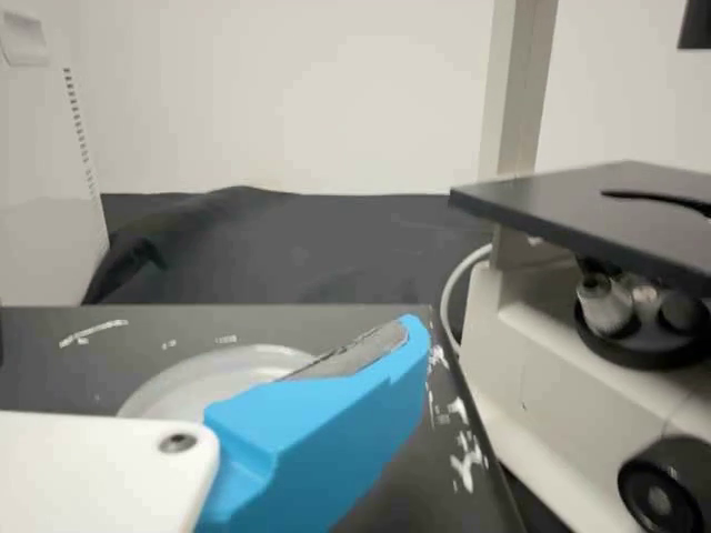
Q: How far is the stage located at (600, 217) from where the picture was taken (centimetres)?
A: around 25.6 cm
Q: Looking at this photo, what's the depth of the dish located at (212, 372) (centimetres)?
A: around 21.7 cm
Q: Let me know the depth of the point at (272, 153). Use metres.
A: around 1.067 m
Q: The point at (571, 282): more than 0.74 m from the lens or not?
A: no
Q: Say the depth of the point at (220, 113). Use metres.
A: around 1.040 m
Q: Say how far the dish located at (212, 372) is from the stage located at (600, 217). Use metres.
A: around 0.209 m
